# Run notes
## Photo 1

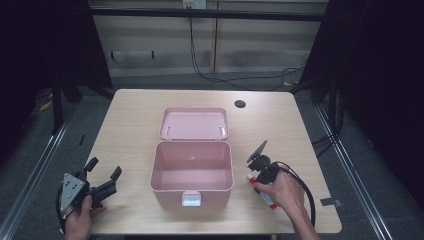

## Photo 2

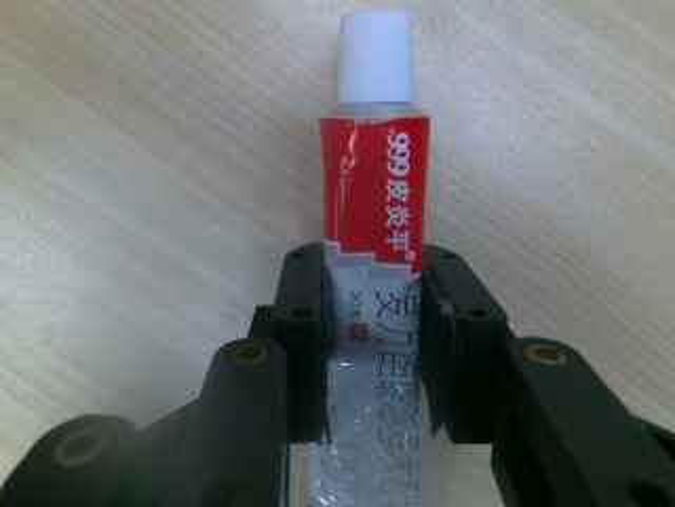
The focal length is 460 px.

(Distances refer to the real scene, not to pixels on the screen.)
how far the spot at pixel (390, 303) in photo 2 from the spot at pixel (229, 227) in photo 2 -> 45 mm.
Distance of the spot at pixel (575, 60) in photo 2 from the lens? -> 96 mm.
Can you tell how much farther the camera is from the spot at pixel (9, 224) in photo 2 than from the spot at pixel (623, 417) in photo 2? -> 50 mm.
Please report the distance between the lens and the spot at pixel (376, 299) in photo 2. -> 81 mm.
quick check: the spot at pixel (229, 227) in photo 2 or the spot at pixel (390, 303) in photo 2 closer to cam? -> The spot at pixel (390, 303) in photo 2.
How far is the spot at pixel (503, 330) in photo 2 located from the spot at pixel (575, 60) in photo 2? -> 63 mm.
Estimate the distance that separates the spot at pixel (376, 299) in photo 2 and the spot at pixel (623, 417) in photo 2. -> 39 mm.
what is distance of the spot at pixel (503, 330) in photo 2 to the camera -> 70 mm.
